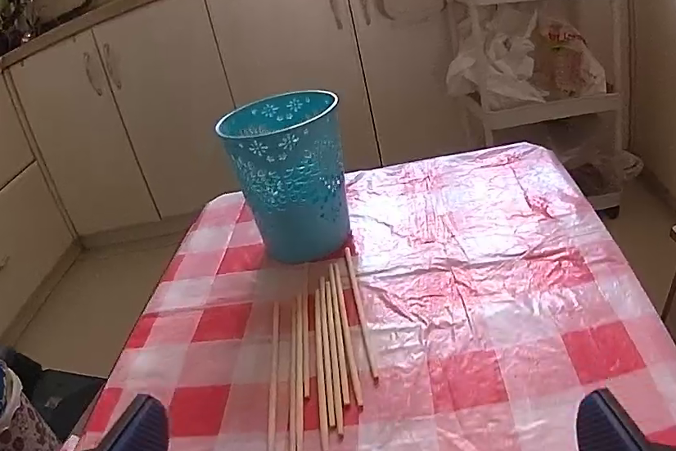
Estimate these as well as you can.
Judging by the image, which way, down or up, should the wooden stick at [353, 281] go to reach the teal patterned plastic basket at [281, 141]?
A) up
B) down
A
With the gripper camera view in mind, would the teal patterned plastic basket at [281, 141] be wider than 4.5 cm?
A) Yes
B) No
A
